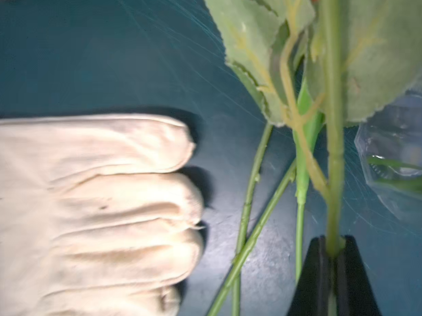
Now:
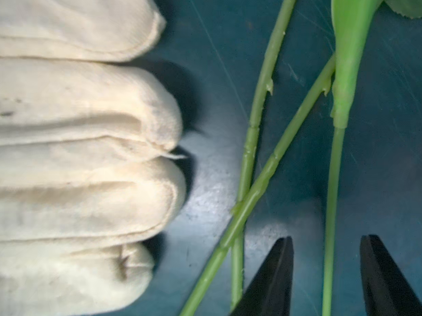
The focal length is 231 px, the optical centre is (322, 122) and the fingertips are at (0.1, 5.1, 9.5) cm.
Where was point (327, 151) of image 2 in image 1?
[294, 219]
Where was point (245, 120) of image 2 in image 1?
[242, 200]
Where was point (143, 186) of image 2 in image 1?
[177, 247]
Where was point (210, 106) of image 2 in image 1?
[219, 191]
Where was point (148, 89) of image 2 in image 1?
[185, 188]
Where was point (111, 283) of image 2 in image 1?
[155, 314]
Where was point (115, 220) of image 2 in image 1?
[160, 270]
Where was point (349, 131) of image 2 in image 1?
[308, 204]
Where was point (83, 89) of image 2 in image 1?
[148, 190]
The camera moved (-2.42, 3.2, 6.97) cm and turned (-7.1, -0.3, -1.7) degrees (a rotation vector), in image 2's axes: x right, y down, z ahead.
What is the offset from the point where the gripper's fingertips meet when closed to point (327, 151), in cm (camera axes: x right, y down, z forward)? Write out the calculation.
Same point in image 1: (294, 219)
Lens distortion: small, but non-square pixels can throw off triangulation
Estimated depth ≈ 12.2 cm
Right of the camera = (x − centre x) × depth / focal length = (327 − 322) × 12.2 / 231 = 0.3 cm
Down from the camera = (y − centre y) × depth / focal length = (151 − 122) × 12.2 / 231 = 1.5 cm
Offset = (right, down, depth) − fingertips = (0.3, 1.5, 12.2) − (0.1, 5.1, 9.5) = (0.2, -3.6, 2.7) cm
Between the fingers? no
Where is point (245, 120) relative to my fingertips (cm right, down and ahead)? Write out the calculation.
Same point in image 1: (242, 200)
Lens distortion: small, but non-square pixels can throw off triangulation
Estimated depth ≈ 11.1 cm
Right of the camera = (x − centre x) × depth / focal length = (245 − 322) × 11.1 / 231 = -3.7 cm
Down from the camera = (y − centre y) × depth / focal length = (120 − 122) × 11.1 / 231 = -0.1 cm
Offset = (right, down, depth) − fingertips = (-3.7, -0.1, 11.1) − (0.1, 5.1, 9.5) = (-3.8, -5.2, 1.6) cm
Between the fingers? no
